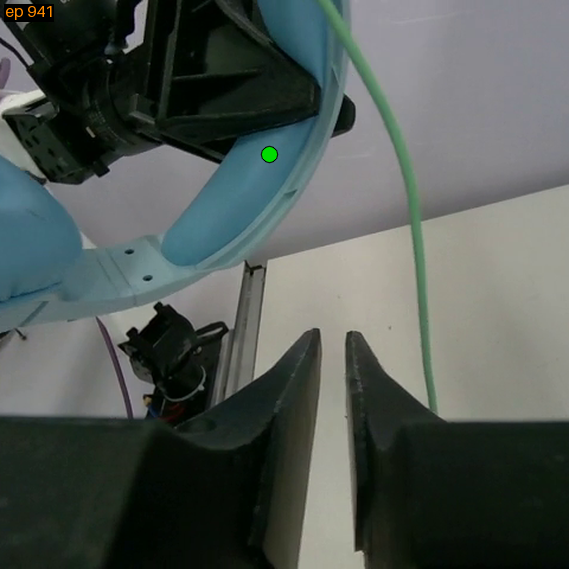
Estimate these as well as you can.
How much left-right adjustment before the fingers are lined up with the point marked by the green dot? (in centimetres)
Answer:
3.1 cm to the left
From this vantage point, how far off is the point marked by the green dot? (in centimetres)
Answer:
20.6 cm
